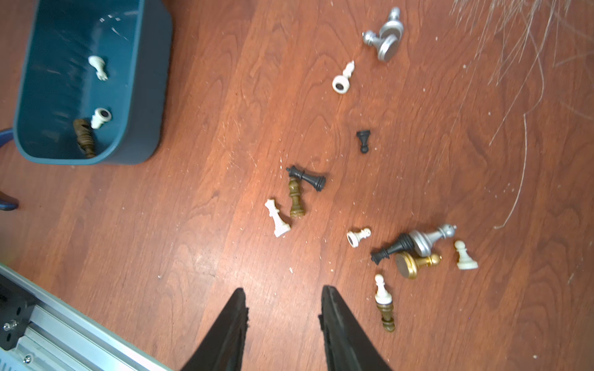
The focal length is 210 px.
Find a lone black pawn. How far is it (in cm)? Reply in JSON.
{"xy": [363, 140], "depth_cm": 23.2}
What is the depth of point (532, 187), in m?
0.208
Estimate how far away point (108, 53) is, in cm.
31.4
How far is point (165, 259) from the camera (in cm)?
26.9
